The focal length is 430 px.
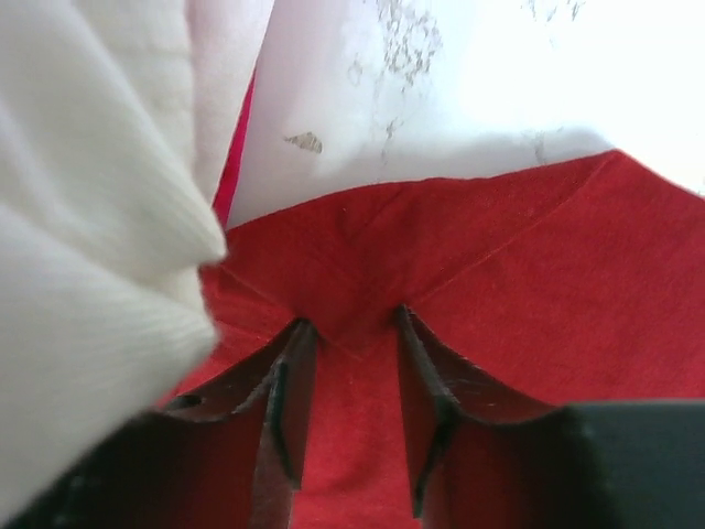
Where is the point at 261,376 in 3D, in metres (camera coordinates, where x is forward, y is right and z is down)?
(0.088, -0.020, 0.022)

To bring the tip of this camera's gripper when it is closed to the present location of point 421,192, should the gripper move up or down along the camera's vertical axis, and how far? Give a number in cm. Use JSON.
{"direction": "up", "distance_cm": 4.3}

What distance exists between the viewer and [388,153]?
141 mm

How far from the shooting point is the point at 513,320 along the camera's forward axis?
15.9 centimetres

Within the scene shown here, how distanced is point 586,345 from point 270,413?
0.14 m

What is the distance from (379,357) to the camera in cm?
16.2

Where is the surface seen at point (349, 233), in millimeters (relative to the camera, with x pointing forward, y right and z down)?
(151, -3, -12)

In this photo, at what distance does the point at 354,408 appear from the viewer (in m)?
0.17

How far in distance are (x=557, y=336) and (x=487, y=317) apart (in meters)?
0.03

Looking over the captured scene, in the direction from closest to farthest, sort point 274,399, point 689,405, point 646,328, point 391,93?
point 689,405 < point 274,399 < point 391,93 < point 646,328

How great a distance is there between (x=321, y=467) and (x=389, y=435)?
3.1 cm

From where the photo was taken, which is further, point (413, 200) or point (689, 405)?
point (413, 200)

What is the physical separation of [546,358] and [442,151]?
8.7 cm

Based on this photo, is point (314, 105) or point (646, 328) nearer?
point (314, 105)

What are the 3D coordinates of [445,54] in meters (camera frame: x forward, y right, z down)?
(0.134, 0.027, -0.066)

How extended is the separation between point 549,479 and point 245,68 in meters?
0.09

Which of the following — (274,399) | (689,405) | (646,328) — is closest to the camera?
(689,405)

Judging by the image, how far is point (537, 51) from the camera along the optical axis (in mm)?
134

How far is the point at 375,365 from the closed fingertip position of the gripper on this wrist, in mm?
24

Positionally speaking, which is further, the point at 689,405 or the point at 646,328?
the point at 646,328

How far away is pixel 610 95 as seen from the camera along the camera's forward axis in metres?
0.14

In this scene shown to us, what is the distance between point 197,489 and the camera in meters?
0.04

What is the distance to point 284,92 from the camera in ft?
0.45

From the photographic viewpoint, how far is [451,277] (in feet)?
0.51

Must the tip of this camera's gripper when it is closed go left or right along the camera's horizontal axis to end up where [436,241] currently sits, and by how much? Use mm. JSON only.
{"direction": "right", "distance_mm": 29}

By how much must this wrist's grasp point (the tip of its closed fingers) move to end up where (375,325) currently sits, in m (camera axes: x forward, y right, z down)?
(0.010, 0.008, 0.003)

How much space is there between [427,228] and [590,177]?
5.7 cm
